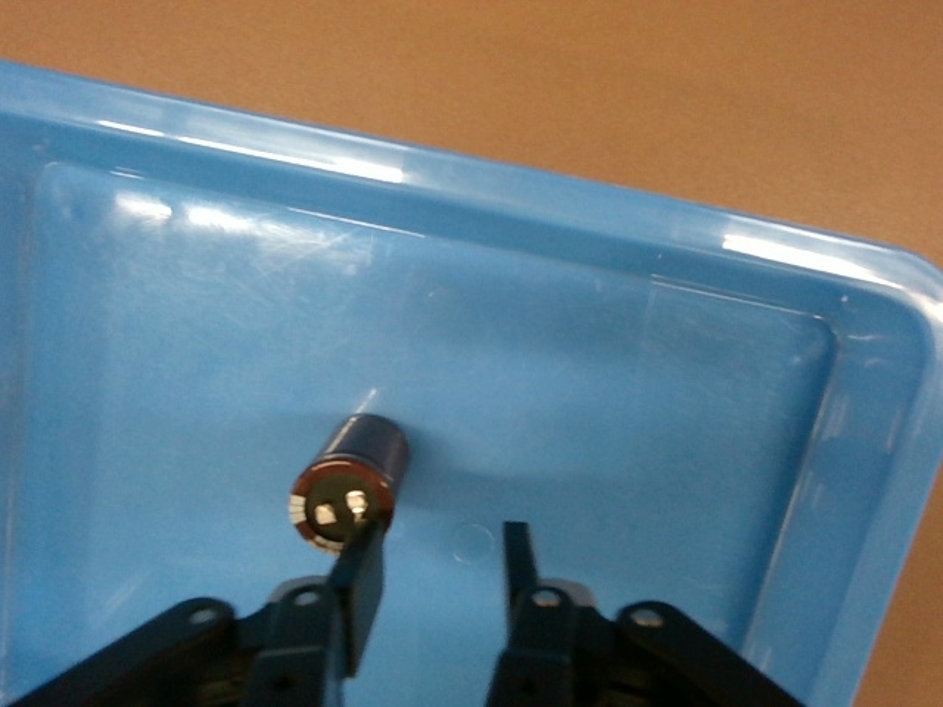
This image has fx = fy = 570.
how far is the capacitor at pixel (349, 475) off the gripper line vertically in the hand cam
Answer in inches. Tell me briefly.
Target offset 1.2 inches up.
How much do the fingers need to go left or right to get in line with the capacitor at pixel (349, 475)? Answer in inches. Tell me briefly.
From here, 1.0 inches left.
